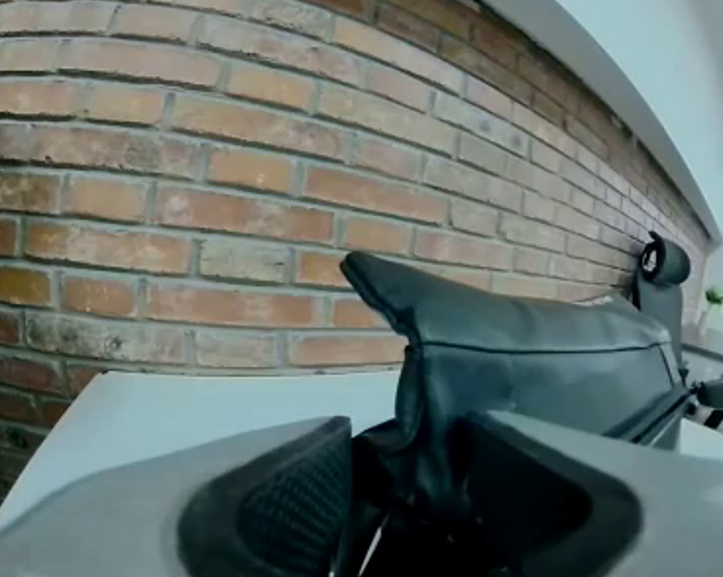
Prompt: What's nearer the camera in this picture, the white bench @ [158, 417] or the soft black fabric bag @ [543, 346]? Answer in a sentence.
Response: It looks like the soft black fabric bag is nearer.

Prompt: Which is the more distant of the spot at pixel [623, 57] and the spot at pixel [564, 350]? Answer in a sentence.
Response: My answer is the spot at pixel [623, 57].

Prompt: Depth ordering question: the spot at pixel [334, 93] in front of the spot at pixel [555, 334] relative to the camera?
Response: no

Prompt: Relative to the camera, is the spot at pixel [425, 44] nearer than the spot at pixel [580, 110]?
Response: yes

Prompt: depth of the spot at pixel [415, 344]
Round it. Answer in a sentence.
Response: The spot at pixel [415, 344] sits about 10 cm away.

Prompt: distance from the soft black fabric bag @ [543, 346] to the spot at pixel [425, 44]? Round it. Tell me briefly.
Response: Best guess: 51 cm.

